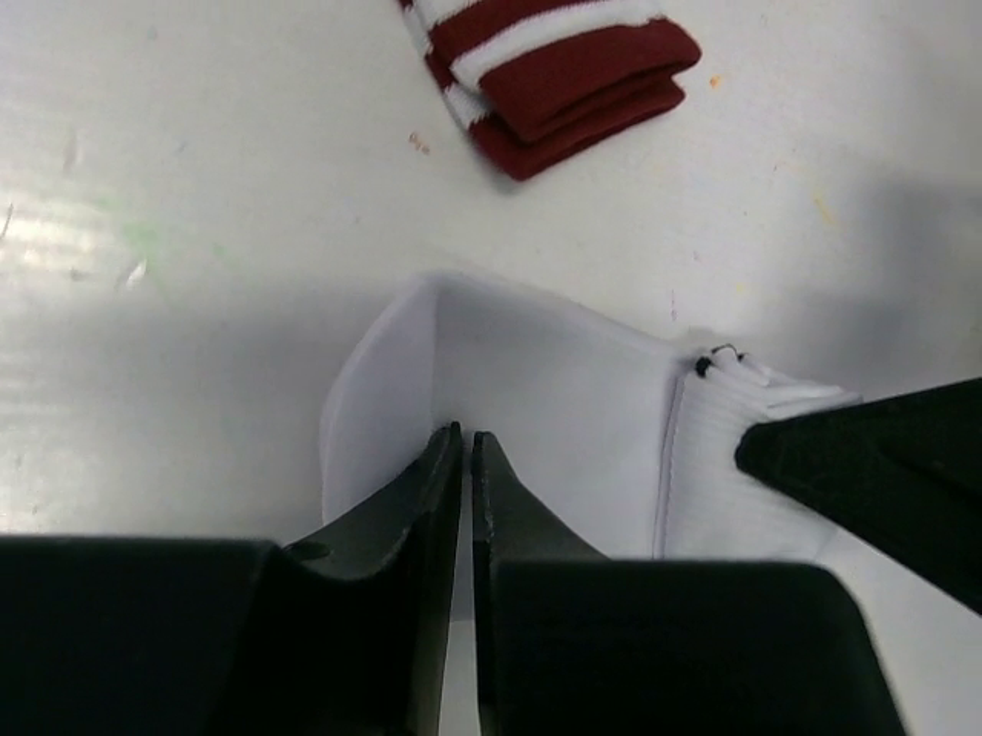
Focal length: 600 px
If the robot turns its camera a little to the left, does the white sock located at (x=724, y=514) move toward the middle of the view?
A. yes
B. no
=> B.
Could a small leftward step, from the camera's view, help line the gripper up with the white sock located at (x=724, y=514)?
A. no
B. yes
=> A.
